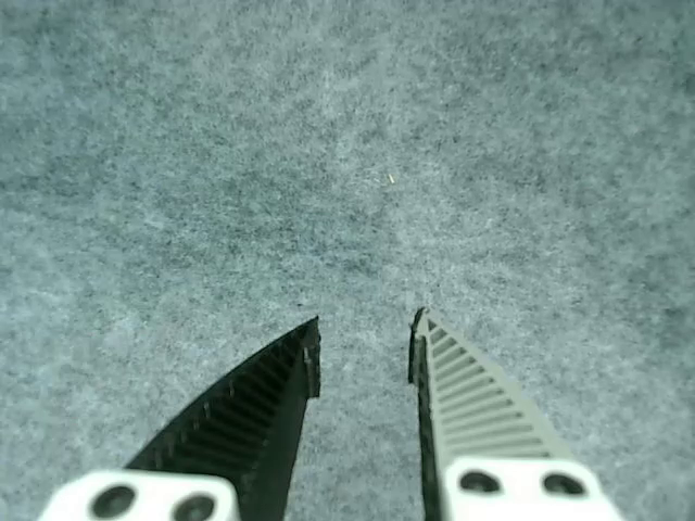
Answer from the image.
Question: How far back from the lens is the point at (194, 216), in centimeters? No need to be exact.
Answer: 14 centimeters.

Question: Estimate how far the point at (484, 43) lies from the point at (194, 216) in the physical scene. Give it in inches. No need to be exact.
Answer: 4 inches.

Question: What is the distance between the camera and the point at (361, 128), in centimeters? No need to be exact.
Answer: 14 centimeters.

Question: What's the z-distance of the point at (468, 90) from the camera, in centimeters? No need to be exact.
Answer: 13 centimeters.

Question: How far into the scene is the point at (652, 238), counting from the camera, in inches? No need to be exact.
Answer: 5 inches.

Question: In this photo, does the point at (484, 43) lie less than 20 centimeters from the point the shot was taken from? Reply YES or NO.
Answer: YES.

